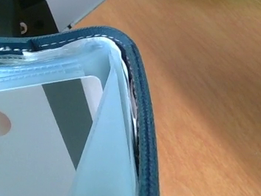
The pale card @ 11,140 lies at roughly 128 mm from the camera.
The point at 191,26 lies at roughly 482 mm from the camera.
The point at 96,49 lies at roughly 99 mm from the camera.
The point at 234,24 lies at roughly 443 mm from the camera.
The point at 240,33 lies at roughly 430 mm from the camera.
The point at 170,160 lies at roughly 384 mm from the camera.
